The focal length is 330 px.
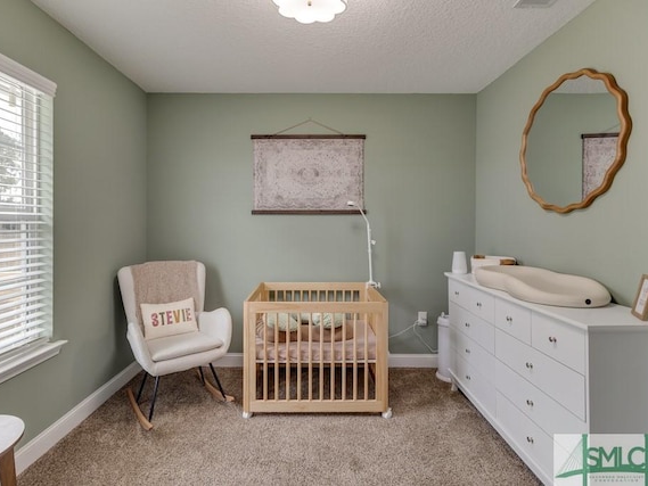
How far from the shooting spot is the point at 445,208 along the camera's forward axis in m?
2.99

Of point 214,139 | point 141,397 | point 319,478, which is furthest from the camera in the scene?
point 214,139

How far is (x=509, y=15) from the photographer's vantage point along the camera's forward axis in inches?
74.3

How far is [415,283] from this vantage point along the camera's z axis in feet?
9.88

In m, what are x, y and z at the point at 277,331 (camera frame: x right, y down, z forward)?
(-0.31, 0.58, 2.14)

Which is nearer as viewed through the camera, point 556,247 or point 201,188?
point 556,247

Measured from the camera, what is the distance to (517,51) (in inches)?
89.6

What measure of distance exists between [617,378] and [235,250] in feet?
8.44

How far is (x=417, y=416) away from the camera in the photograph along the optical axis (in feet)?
7.25

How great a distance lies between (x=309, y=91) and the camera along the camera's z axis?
2.88 m

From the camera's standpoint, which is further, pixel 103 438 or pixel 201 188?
pixel 201 188

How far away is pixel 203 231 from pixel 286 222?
2.46ft

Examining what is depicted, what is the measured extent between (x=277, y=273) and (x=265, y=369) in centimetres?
97

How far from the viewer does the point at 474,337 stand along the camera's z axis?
7.19 ft

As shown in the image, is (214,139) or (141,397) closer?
(141,397)

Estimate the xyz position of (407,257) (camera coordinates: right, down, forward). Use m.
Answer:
(0.74, 0.13, 3.00)

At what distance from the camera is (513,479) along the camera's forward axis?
168cm

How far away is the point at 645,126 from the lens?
1.54m

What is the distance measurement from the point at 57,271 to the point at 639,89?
3.14 m

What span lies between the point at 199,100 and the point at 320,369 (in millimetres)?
2459

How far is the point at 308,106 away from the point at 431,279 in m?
1.89

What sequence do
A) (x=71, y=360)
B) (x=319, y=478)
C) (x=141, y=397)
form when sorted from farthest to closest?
(x=141, y=397), (x=71, y=360), (x=319, y=478)

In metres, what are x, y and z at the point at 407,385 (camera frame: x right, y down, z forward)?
(0.66, 1.13, 2.64)
